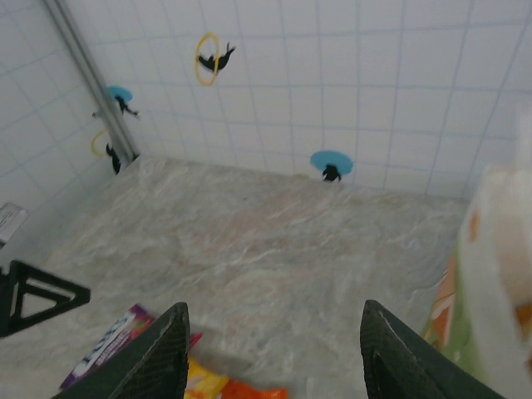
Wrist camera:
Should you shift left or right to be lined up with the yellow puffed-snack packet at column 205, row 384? The yellow puffed-snack packet at column 205, row 384? left.
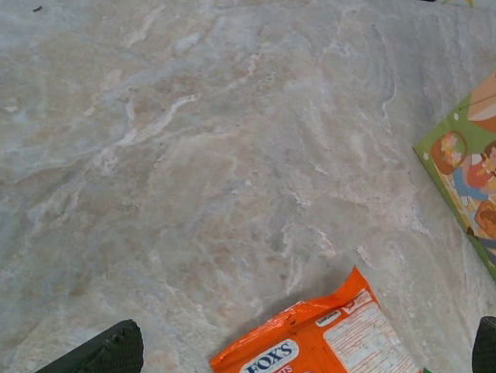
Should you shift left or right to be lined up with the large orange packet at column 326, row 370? The large orange packet at column 326, row 370? right.
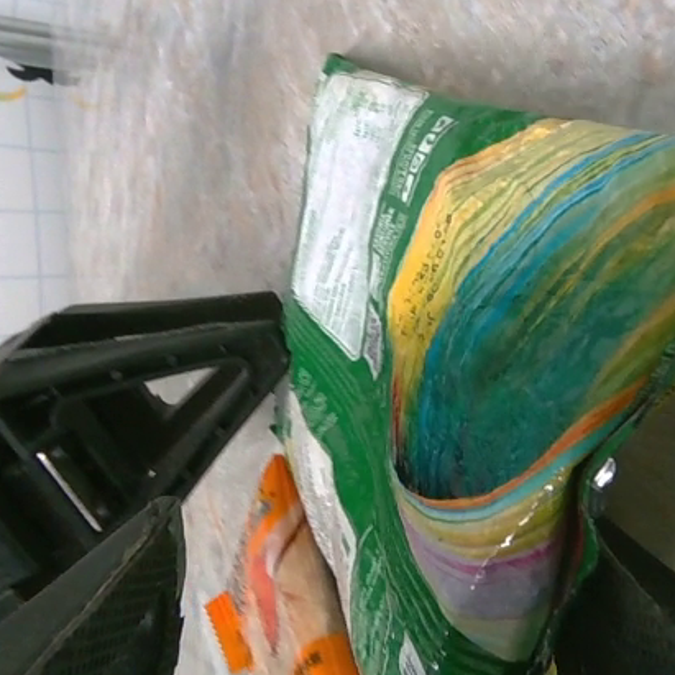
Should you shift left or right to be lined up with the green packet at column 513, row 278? The green packet at column 513, row 278? right.
